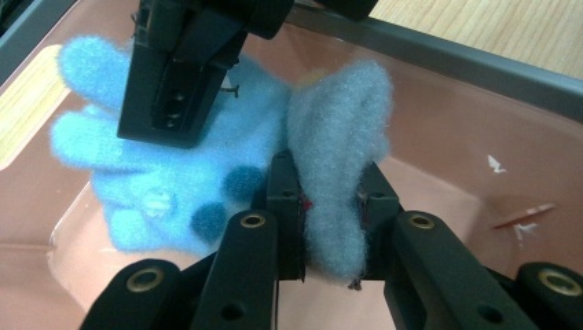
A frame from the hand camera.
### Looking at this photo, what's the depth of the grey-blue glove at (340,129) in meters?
0.084

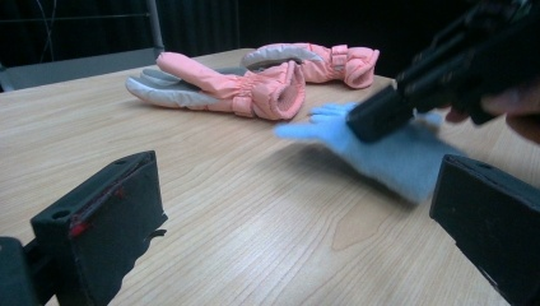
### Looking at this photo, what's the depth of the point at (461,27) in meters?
0.185

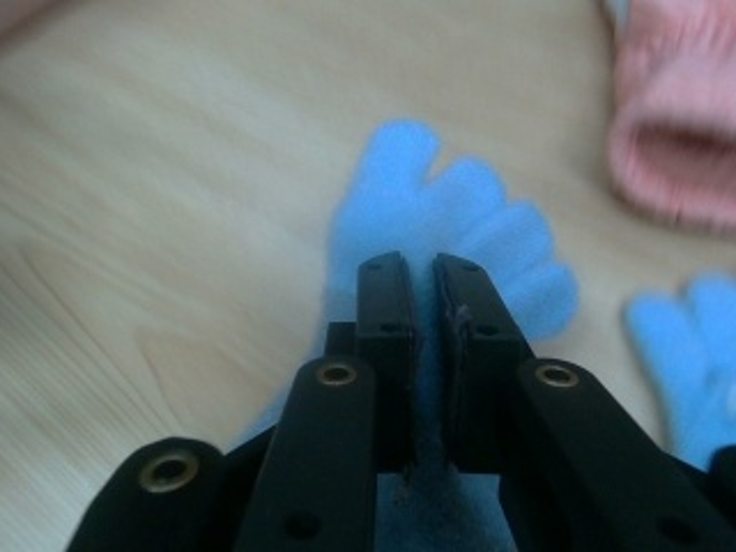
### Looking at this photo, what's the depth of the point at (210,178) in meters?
0.184

